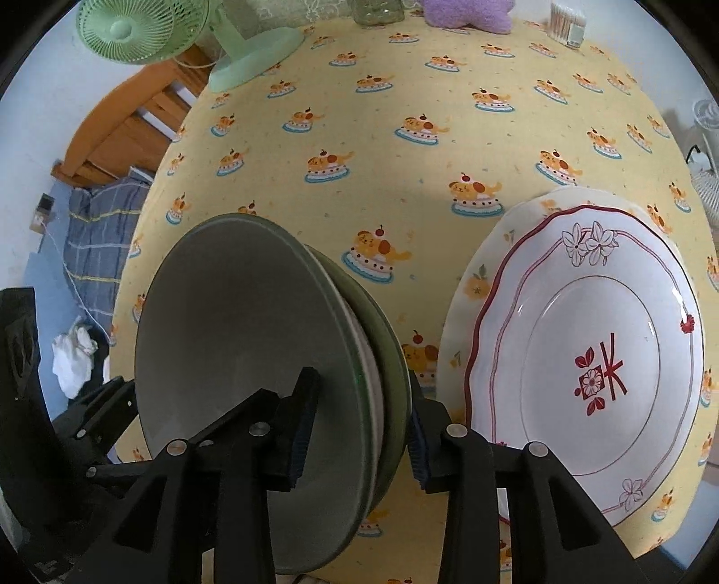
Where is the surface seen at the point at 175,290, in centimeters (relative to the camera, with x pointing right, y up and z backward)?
(-8.0, 0.8, -10.2)

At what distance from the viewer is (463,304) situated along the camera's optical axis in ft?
0.39

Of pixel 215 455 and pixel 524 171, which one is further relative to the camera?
pixel 524 171

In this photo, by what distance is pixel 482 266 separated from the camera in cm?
11.9

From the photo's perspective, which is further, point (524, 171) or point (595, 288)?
point (524, 171)

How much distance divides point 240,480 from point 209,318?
0.263 feet

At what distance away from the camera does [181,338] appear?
0.364 feet

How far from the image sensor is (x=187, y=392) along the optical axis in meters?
0.11

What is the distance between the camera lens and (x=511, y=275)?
0.11 metres

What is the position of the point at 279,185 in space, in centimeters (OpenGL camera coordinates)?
(-6.6, 10.3, -21.0)

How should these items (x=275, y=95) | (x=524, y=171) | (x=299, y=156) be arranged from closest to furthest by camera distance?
(x=524, y=171)
(x=299, y=156)
(x=275, y=95)

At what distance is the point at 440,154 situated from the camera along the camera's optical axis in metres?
0.18

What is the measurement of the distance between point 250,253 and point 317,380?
53 mm

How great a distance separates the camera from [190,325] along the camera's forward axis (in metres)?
0.11

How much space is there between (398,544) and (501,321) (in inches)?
6.50

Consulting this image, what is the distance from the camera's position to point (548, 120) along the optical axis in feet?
0.52

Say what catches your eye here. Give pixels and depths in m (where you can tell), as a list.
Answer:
- green desk fan (188,40)
- larger floral plate (476,287): 0.118 m
- cotton swab box (568,22)

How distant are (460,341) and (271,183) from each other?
0.20 m
